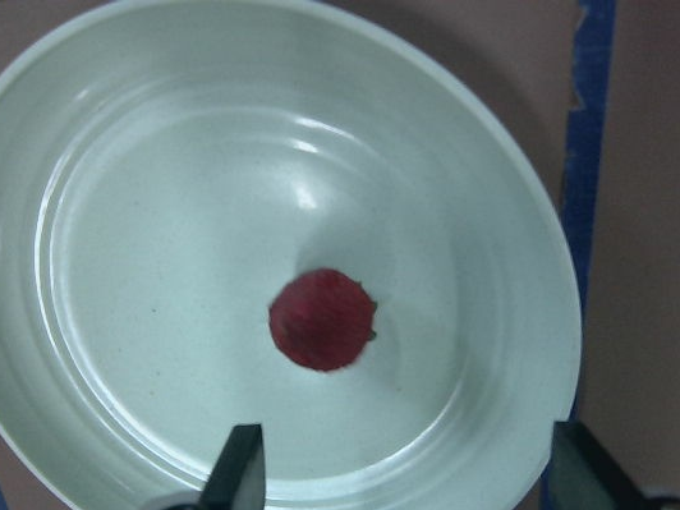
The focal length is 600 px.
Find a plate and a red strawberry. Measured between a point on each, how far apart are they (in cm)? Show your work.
Plate: at (173, 159), depth ~ 17.9 cm
Red strawberry: at (321, 316), depth ~ 18.1 cm
Difference in the image plane ~ 6.4 cm
Depth difference = 18.1 - 17.9 = 0.2 cm
Straight-line distance = sqrt(difference in the image plane**2 + depth difference**2) = sqrt(6.4**2 + 0.2**2) = 6.4 cm
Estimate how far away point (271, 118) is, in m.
0.168
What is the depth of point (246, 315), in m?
0.199
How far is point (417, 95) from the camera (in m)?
0.150
